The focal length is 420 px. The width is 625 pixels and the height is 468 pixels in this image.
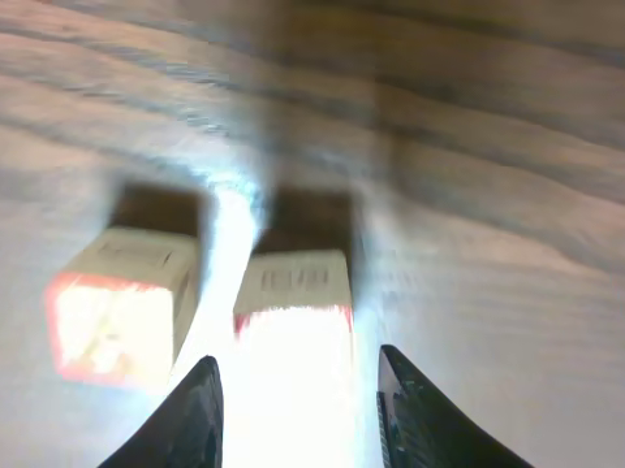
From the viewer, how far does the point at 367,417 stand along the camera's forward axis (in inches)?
6.09

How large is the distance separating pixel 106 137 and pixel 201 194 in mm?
30

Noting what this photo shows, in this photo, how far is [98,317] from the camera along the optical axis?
0.10 m

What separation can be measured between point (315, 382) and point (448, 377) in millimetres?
62

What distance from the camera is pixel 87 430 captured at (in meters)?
0.16

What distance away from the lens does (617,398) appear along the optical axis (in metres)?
0.15

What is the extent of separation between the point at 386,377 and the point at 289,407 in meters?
0.03

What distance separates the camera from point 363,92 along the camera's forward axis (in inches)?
4.26

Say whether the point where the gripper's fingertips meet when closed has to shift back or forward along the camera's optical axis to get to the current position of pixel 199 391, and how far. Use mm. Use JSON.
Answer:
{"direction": "back", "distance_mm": 20}

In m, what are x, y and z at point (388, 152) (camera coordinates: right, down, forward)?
(0.020, -0.022, 0.115)

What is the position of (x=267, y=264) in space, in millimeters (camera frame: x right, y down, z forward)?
(-13, 9, 120)

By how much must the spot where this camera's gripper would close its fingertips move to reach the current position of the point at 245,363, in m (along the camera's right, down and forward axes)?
(-0.010, -0.003, 0.007)

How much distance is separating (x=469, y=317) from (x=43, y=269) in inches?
5.37

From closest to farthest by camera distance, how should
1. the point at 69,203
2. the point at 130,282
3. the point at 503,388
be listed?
1. the point at 130,282
2. the point at 69,203
3. the point at 503,388

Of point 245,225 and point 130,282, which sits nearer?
point 130,282

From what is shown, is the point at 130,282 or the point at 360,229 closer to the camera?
the point at 130,282

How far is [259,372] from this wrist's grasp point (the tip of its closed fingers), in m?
0.01

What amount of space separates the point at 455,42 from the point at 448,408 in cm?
8.3

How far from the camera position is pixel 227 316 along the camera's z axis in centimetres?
13.6

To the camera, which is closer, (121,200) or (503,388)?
(121,200)

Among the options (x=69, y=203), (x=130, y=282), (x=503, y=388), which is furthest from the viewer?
(x=503, y=388)

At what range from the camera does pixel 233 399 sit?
0.15 metres

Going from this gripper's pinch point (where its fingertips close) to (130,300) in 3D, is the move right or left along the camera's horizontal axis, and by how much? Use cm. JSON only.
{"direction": "left", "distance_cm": 3.8}

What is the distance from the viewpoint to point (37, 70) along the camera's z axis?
0.10 meters

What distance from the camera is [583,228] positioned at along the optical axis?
0.405ft

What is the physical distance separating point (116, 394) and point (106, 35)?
12.2 cm

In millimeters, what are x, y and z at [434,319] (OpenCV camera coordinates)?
(38, 27, 136)
